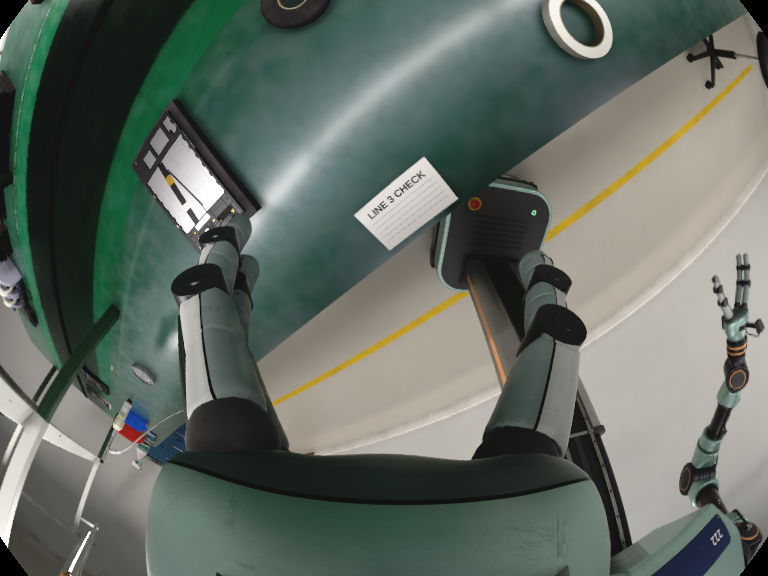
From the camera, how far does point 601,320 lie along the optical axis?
152.1 cm

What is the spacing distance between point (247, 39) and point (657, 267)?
7.625 ft

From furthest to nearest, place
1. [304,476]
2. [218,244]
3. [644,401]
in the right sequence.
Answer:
1. [644,401]
2. [218,244]
3. [304,476]

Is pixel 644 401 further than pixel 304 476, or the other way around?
pixel 644 401

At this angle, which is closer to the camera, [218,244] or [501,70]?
[218,244]

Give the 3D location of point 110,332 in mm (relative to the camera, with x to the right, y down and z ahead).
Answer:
(-911, 148, 587)

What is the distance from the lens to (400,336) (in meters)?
1.599

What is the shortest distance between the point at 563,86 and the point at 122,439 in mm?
4332

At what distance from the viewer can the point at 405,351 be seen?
5.505 feet

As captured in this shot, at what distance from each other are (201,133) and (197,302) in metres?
0.388

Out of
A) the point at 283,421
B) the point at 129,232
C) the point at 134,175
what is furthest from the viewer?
the point at 283,421

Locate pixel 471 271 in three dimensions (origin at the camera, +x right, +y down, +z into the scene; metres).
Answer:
(0.310, -0.059, 0.944)

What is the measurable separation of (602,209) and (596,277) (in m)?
0.446

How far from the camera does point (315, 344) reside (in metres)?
1.663

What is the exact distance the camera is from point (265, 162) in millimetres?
333

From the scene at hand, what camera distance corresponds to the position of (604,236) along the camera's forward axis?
1157 millimetres

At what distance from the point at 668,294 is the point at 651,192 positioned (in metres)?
0.767

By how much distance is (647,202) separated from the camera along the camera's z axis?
3.286 ft

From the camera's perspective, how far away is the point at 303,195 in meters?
0.364

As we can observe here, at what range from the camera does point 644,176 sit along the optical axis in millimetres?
921

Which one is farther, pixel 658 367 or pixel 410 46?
pixel 658 367

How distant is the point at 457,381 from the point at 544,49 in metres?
1.954

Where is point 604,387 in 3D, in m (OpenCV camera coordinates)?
(1.380, 0.623, 1.259)
